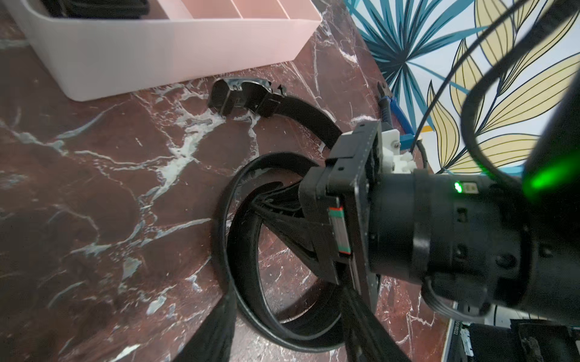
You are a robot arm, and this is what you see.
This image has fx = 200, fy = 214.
- How far ahead of the fingertips is the loose belt at (240, 250), measured along the gripper's pointing direction, in inches? Reply in plain English.
- 2.7 inches ahead.
- How much do the fingers need to go left or right to get in line with the loose belt at (240, 250), in inches? Reply in plain English.
- Just about 1.7 inches to the left.
